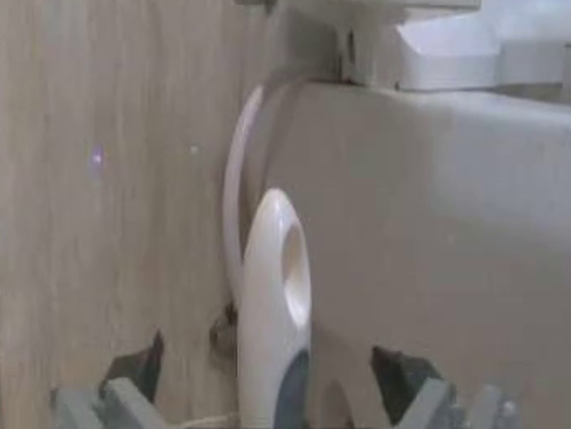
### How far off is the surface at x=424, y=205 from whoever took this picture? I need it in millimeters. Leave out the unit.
394

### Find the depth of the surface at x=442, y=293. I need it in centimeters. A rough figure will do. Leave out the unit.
38

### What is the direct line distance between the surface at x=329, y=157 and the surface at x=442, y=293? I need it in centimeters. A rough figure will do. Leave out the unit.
14

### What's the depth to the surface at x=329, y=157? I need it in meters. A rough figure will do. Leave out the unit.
0.47

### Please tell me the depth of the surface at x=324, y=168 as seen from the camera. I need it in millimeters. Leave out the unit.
479

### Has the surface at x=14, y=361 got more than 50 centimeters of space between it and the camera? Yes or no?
yes

